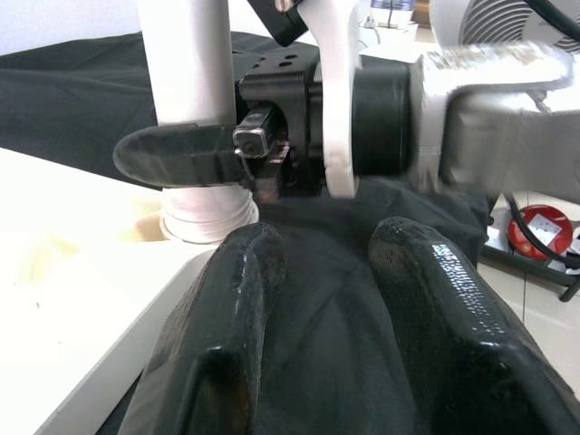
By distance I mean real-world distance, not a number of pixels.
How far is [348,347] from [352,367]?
0.012 meters

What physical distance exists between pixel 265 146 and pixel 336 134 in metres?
0.025

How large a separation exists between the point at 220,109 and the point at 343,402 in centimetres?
15.3

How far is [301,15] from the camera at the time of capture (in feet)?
0.394

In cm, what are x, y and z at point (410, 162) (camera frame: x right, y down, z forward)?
(4.4, -2.0, 13.7)

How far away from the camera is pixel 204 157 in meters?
0.140

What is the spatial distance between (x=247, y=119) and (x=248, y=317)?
0.291 feet

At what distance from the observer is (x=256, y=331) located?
0.066 meters

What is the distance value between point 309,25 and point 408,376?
108 mm

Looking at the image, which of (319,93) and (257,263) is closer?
(257,263)

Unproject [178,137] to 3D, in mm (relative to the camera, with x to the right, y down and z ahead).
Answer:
(-46, -32, 146)

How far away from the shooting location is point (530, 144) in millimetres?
117

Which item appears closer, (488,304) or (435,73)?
(488,304)

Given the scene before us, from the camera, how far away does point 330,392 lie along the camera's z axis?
0.614 feet

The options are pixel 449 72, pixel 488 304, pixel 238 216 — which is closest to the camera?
pixel 488 304

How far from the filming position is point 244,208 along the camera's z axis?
19.5 cm

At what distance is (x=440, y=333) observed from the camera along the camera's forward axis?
0.200 feet

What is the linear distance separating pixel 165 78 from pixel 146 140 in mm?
27

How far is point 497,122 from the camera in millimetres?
116

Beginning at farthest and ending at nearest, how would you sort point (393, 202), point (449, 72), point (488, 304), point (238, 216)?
point (393, 202) > point (238, 216) > point (449, 72) > point (488, 304)

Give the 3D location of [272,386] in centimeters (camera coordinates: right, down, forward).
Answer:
(-1.1, 8.8, 19.1)

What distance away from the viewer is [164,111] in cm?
15.8

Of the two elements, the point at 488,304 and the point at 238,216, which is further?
the point at 238,216
